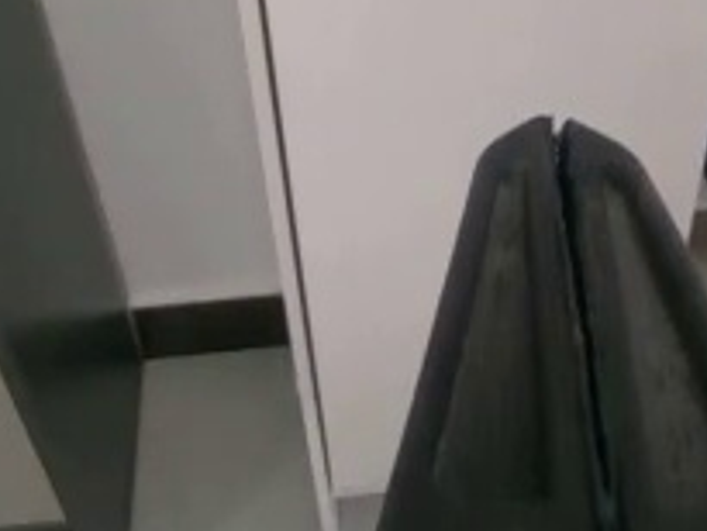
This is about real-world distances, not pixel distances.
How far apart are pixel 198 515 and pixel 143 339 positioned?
17.4 cm

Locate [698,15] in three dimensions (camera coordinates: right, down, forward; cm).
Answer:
(16.5, -12.0, 52.3)

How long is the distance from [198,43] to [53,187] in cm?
14.1

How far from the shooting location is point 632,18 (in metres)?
0.52

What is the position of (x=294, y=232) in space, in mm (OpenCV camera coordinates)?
(-29, -18, 604)

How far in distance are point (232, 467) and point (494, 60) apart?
52.2 cm

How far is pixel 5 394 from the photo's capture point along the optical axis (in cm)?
68.5

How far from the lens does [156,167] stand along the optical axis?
888 mm

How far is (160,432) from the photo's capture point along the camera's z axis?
972mm

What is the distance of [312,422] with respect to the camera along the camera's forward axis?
716 millimetres

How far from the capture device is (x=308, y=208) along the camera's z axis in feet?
1.95

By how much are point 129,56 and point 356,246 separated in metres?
0.29

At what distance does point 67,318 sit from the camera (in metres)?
0.79

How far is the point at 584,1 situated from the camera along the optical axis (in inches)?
20.22

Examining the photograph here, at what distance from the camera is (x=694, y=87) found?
553 mm

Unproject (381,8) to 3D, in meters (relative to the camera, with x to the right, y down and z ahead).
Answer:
(0.013, -0.117, 0.509)
